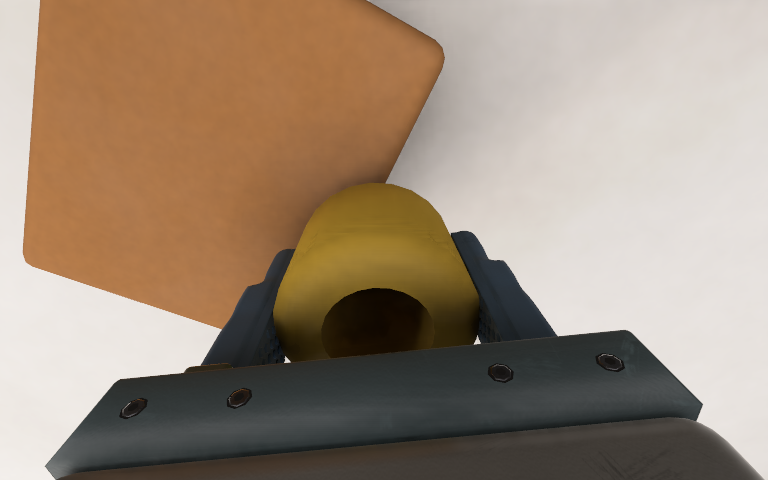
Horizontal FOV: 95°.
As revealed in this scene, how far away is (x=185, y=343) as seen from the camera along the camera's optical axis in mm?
363

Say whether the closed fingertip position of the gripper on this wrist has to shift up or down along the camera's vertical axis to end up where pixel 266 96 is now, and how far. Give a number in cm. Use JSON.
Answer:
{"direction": "up", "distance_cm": 6.8}

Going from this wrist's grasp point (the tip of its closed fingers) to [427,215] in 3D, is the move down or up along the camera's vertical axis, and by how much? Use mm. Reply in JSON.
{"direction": "up", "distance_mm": 18}

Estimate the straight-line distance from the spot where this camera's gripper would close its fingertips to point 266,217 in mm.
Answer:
56

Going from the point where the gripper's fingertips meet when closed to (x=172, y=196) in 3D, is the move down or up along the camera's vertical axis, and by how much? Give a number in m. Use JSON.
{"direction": "up", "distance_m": 0.029}

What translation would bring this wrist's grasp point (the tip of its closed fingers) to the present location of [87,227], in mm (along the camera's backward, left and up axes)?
(-5, 137, 15)

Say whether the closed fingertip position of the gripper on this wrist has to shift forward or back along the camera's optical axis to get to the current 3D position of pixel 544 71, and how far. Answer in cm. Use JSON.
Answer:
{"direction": "forward", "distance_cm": 10.0}

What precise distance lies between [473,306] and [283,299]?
0.195 ft

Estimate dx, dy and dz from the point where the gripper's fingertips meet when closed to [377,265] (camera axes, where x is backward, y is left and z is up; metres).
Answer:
(0.062, -0.001, 0.002)

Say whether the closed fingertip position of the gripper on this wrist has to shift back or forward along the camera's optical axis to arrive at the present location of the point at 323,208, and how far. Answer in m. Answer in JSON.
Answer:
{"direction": "back", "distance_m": 0.023}

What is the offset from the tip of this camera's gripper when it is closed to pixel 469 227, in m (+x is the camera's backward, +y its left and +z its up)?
(-0.153, -0.079, 0.020)

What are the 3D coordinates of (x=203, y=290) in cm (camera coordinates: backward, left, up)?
(-18.5, 9.4, -2.6)

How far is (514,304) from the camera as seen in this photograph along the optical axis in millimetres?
106

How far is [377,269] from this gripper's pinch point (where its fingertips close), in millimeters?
61

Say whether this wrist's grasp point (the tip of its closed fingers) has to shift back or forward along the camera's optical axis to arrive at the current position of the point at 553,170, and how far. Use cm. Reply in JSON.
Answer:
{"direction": "forward", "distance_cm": 13.3}

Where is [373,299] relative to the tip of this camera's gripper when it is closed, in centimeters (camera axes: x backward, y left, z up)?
(0.2, 0.2, -1.8)

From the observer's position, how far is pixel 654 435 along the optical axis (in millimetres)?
53

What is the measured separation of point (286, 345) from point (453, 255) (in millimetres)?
61

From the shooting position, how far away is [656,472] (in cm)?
4.9

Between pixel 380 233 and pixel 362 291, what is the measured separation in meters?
0.068
